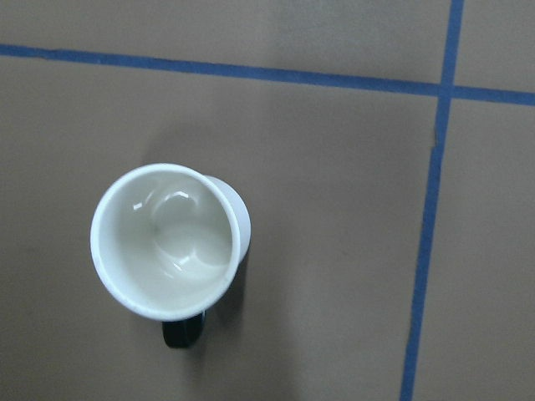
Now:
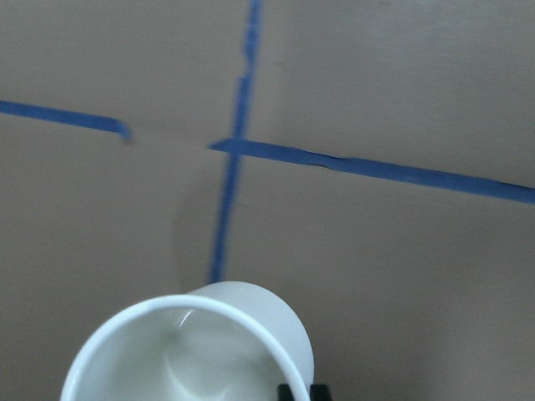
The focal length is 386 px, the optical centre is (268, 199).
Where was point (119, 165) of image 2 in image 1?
out of view
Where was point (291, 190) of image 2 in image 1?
[2, 77]
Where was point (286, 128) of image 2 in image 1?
out of view
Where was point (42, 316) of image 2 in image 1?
out of view
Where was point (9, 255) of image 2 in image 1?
out of view
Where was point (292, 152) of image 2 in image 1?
[1, 49]
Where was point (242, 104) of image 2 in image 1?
out of view
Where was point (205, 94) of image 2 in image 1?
out of view
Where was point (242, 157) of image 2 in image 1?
out of view
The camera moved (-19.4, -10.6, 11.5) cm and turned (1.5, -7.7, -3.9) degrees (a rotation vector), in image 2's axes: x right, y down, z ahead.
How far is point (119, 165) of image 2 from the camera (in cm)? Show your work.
In image 1: out of view, so can't triangulate
Depth ~ 28.5 cm
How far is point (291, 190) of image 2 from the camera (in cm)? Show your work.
In image 1: (2, 77)
Lens distortion: small
Without the rotation = (2, 77) rotated by (-1.5, 7.7, 3.9) degrees = (82, 82)
Disparity in x = 82 - 291 = -209 px
Pixels from centre = 82 - 268 = -186 px
Depth = (focal length * move right - pixels from centre * move ahead) / disparity = (386 * (-19.4) - (-186) * 11.5) / (-209) = (-7488.4 - (-2139)) / (-209) = -5349.4 / (-209) = 25.6 cm
